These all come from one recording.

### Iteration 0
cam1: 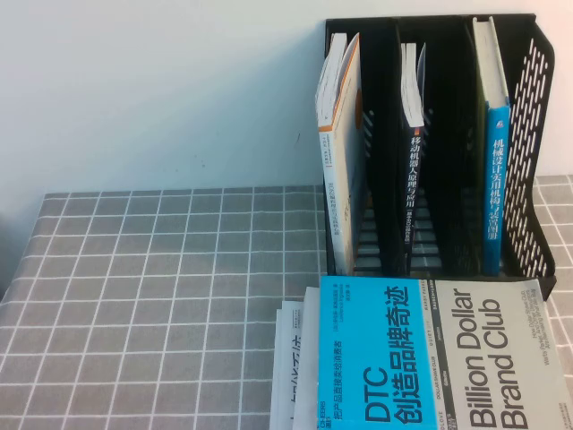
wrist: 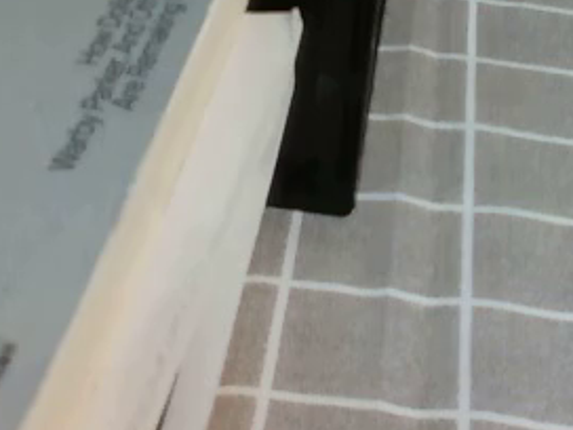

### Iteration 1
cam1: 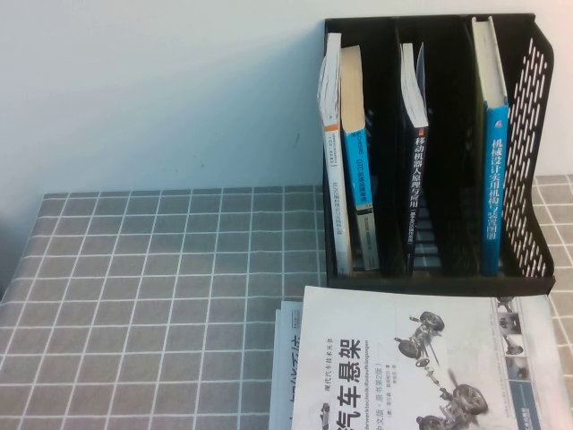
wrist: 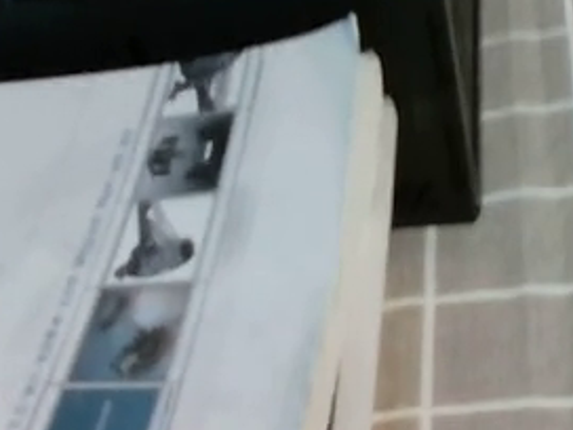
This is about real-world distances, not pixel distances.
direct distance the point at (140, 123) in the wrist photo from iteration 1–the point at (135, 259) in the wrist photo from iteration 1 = 0.045 m
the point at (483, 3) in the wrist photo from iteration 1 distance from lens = 0.461 m
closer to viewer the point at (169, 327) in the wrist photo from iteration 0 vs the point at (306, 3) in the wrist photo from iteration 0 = the point at (169, 327) in the wrist photo from iteration 0
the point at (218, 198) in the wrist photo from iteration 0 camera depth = 0.251 m
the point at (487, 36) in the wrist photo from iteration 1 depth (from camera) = 0.447 m
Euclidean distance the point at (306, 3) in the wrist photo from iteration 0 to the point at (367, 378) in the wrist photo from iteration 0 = 0.095 m
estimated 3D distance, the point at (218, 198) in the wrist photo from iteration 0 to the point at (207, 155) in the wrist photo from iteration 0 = 0.012 m
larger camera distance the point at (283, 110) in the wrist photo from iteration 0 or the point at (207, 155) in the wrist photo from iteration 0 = the point at (283, 110) in the wrist photo from iteration 0
